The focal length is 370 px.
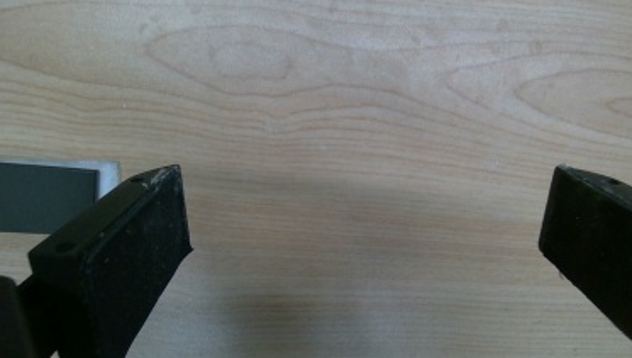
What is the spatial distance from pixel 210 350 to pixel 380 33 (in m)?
0.120

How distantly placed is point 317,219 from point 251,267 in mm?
27

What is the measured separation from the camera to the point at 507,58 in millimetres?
127

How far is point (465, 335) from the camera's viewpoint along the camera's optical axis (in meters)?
0.135

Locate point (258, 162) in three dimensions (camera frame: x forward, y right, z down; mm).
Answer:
(120, -19, -6)

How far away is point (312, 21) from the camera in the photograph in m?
0.118

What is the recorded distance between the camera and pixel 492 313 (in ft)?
0.444

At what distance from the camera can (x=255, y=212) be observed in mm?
122

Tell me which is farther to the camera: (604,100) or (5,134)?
(604,100)

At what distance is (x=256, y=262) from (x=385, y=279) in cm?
4.5

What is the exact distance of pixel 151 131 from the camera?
0.116 meters

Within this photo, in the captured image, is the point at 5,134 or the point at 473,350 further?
the point at 473,350

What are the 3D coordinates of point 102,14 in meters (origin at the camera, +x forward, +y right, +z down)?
(0.111, -0.064, -0.050)

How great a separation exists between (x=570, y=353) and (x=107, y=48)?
197 millimetres

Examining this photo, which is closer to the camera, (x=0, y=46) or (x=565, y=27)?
(x=0, y=46)

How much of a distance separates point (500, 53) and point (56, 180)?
0.150m

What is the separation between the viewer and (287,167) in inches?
4.78

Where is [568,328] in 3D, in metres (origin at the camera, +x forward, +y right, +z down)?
(0.140, 0.098, 0.058)

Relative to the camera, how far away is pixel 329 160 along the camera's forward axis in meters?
0.123

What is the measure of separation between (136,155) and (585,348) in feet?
0.590

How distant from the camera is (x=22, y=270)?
11.4 cm
